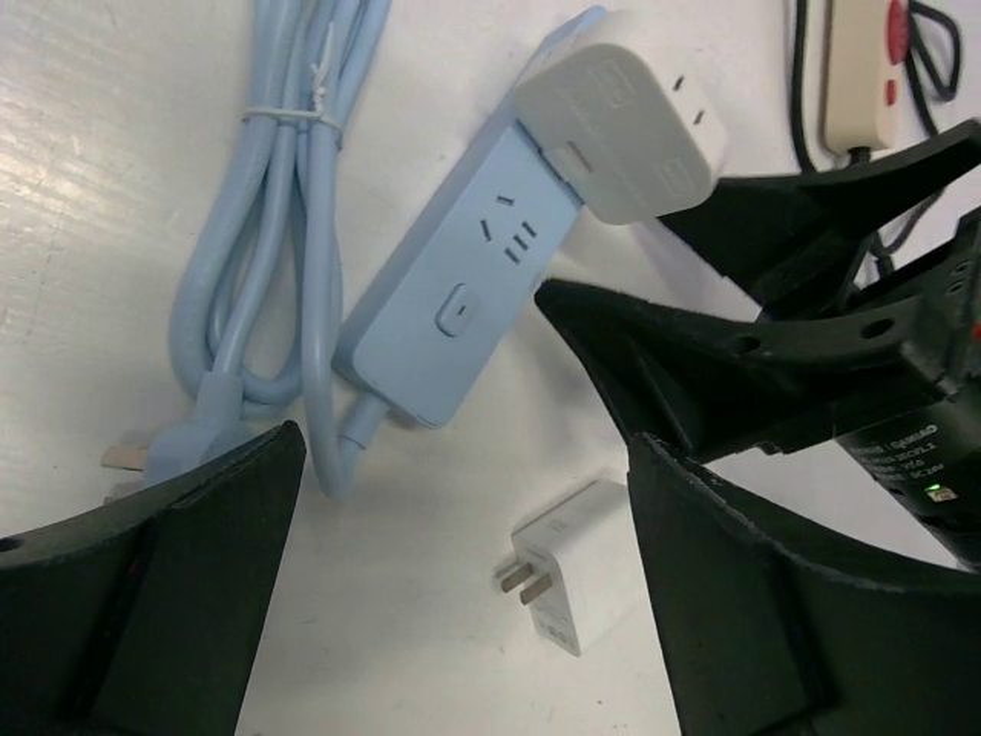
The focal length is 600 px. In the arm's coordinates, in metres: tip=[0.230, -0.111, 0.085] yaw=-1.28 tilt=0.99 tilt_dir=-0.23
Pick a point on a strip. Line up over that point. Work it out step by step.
Strip: at (446, 293)
Going straight down, the gripper lands at: (360, 414)
Error right in the picture ≈ 0.026 m
Error up in the picture ≈ 0.040 m
Picture right, in the arm's axes = (cos(yaw), sin(yaw)) = (cos(-1.28), sin(-1.28)) = (0.287, -0.958)
Picture up, in the arm's axes = (-sin(yaw), cos(yaw)) = (0.958, 0.287)
Move = error right × picture right + error up × picture up = 0.026 × (0.287, -0.958) + 0.040 × (0.958, 0.287) = (0.046, -0.013) m
Goal = tip + move = (0.230, -0.111) + (0.046, -0.013) = (0.276, -0.124) m
Distance to move = √(0.046² + (-0.013)²) = 0.048 m
Lined up before moving (within 0.02 m)? 0.048 ≥ 0.02, so no
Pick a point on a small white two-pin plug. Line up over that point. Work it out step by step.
Small white two-pin plug: at (570, 583)
Going straight down, the gripper lands at: (360, 414)
Error right in the picture ≈ 0.085 m
Error up in the picture ≈ -0.074 m
Picture right, in the arm's axes = (cos(yaw), sin(yaw)) = (cos(-1.28), sin(-1.28)) = (0.287, -0.958)
Picture up, in the arm's axes = (-sin(yaw), cos(yaw)) = (0.958, 0.287)
Move = error right × picture right + error up × picture up = 0.085 × (0.287, -0.958) + (-0.074) × (0.958, 0.287) = (-0.046, -0.103) m
Goal = tip + move = (0.230, -0.111) + (-0.046, -0.103) = (0.184, -0.214) m
Distance to move = √((-0.046)² + (-0.103)²) = 0.113 m
Lined up before moving (within 0.02 m)? 0.113 ≥ 0.02, so no
